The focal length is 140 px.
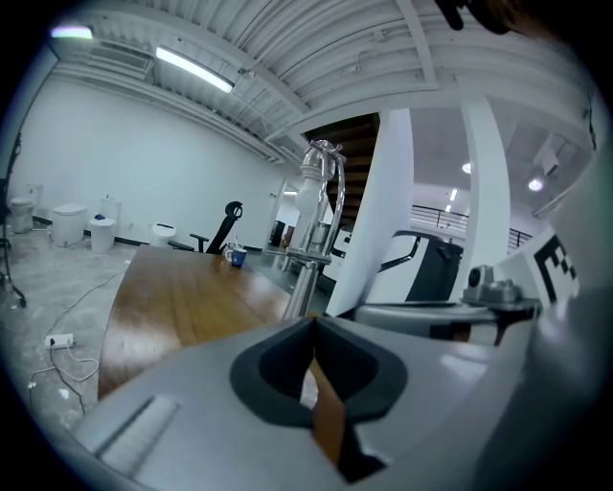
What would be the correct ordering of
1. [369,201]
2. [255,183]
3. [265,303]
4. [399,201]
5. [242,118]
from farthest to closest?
1. [255,183]
2. [242,118]
3. [399,201]
4. [369,201]
5. [265,303]

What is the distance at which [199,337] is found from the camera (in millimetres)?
219

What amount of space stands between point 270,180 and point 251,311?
319.1 cm

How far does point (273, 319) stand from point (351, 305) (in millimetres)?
1158

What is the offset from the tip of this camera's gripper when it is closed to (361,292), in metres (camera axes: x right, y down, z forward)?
(0.535, 0.414, 1.269)

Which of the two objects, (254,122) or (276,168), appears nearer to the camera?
(254,122)

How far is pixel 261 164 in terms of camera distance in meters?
2.762

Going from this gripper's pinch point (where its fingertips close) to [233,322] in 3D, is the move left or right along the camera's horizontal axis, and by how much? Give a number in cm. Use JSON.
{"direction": "left", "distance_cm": 19.2}

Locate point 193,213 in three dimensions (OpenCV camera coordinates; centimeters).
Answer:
(-196.3, -56.3, 208.3)

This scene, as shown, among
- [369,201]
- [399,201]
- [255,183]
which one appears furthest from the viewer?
[255,183]

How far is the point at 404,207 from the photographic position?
162.8 centimetres

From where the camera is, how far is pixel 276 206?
3.314 meters

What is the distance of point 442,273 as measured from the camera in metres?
0.900

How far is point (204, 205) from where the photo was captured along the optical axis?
218.5cm

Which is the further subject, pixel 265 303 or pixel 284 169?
pixel 284 169

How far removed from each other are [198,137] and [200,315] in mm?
2939

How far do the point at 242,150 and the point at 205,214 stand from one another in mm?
1432

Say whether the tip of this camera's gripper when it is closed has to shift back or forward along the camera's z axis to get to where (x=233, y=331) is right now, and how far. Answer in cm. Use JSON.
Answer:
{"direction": "forward", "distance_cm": 17.0}

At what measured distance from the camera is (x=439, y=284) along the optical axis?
2.954 ft

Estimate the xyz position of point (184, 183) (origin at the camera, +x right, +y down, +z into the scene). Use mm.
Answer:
(-2024, -1023, 1834)

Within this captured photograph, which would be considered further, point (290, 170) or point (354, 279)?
point (290, 170)

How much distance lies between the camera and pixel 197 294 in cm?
35.6

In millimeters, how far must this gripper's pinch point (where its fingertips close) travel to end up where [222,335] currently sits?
276

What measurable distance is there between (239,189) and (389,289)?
2.931m

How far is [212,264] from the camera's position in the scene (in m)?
0.640

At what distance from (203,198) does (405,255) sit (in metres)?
3.012

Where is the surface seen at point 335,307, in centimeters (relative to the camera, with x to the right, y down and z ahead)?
(24.8, 54.9, 122.2)
